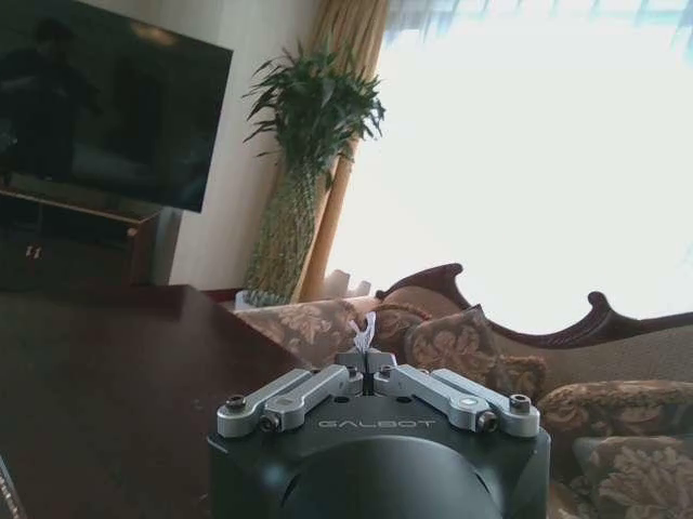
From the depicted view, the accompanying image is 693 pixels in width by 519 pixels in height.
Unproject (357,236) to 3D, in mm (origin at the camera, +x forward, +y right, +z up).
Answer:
(2923, 112, 185)

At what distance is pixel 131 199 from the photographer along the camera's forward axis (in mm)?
2465

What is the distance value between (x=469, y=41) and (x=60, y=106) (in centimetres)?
225.0

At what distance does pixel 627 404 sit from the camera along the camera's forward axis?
4.174 ft

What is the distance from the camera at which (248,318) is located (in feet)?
4.78

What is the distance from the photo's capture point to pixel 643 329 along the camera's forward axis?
147.3 cm

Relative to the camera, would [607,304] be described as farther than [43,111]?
No

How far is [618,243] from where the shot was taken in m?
2.01

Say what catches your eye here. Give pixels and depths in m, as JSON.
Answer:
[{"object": "tabletop", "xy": [97, 377], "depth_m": 0.566}, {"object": "wall television", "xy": [97, 102], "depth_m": 2.187}]

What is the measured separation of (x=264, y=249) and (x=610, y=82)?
1.92m

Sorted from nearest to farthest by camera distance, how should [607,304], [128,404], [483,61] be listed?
[128,404] → [607,304] → [483,61]

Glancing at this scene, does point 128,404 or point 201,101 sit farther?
point 201,101

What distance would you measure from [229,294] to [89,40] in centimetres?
180.4

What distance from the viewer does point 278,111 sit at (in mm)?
2174

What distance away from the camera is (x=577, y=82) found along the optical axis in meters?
2.11

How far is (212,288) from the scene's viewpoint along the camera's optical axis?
10.129ft

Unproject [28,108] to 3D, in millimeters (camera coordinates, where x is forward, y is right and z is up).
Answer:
(2104, -1569, 777)

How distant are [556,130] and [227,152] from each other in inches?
77.34
